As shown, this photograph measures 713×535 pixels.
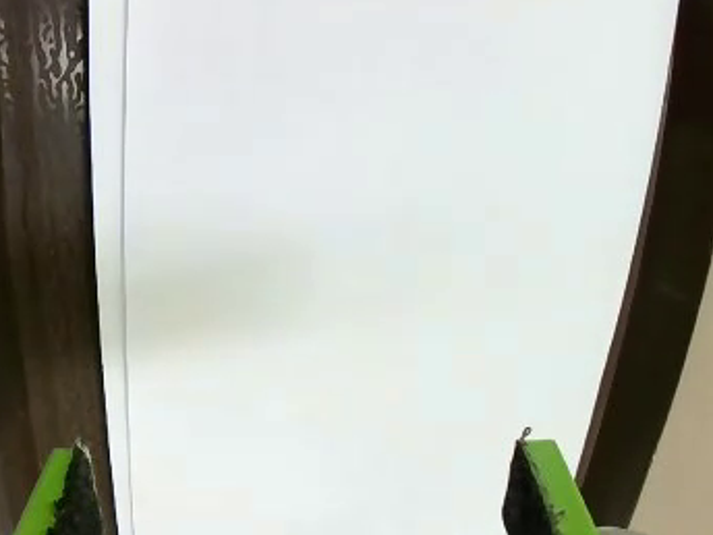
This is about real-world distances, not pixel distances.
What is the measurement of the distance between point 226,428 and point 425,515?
11.3cm

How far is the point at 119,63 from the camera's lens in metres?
0.162

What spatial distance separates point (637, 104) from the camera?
0.902ft

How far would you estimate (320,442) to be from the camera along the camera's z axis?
0.243 meters

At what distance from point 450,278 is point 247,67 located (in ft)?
0.343

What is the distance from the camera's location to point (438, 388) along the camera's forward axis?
267 mm

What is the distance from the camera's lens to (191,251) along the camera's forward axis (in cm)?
19.2

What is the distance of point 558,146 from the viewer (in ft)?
0.841

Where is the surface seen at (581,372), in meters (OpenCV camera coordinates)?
(0.099, 0.046, 0.319)

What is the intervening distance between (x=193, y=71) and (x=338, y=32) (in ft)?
0.138

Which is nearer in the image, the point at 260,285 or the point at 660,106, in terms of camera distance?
the point at 260,285

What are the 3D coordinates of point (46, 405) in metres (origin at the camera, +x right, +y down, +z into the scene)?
(-0.081, 0.037, 0.184)

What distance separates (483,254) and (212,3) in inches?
5.07

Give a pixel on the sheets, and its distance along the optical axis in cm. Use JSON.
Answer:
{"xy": [388, 202], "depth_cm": 22.2}

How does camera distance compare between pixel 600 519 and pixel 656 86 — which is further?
pixel 600 519

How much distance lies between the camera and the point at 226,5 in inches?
6.76

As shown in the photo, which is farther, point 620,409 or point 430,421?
point 620,409

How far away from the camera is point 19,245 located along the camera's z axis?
0.166 metres
